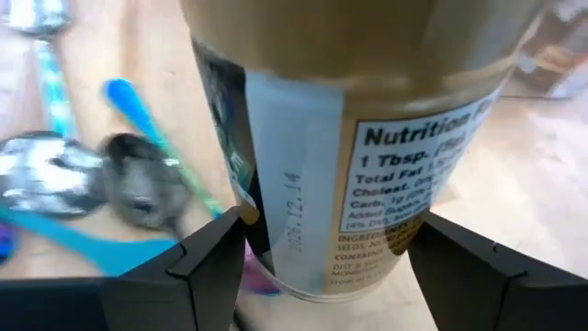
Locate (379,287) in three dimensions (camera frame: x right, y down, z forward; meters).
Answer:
(0.045, 0.065, 0.159)

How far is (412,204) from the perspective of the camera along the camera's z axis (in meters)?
0.066

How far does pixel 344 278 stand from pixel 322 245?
1.9cm

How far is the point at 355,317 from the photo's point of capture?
15.0 centimetres

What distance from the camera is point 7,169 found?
0.157m

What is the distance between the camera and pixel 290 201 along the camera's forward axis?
64 millimetres

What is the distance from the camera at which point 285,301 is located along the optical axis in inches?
5.93

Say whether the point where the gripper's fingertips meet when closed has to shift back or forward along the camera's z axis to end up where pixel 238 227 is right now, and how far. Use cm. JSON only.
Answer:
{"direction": "back", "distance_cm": 1.9}

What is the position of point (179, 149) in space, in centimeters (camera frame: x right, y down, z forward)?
(-7.4, -1.1, 18.8)

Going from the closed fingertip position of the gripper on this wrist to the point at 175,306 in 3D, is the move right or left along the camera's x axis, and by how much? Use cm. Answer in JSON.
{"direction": "left", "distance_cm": 3.3}

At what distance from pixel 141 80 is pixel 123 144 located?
0.242ft

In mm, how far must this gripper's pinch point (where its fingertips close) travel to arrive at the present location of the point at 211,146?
109

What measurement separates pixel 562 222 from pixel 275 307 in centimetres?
19.2

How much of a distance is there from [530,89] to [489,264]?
245mm

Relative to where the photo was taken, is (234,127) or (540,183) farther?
(540,183)

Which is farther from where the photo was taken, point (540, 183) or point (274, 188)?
point (540, 183)

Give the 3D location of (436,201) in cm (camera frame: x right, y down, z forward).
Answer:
(9.0, 2.3, 19.0)

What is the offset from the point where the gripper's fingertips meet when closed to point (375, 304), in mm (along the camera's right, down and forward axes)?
(31, 53, 45)

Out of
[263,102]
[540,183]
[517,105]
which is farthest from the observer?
[517,105]

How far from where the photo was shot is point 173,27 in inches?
9.58

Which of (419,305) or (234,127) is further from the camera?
(419,305)

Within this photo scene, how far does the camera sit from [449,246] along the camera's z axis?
7.7 centimetres

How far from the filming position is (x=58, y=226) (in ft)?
0.495

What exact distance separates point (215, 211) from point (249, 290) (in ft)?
0.154

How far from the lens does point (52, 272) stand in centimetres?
14.5

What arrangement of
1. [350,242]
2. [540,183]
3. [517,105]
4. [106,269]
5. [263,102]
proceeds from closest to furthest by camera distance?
[263,102] < [350,242] < [106,269] < [540,183] < [517,105]
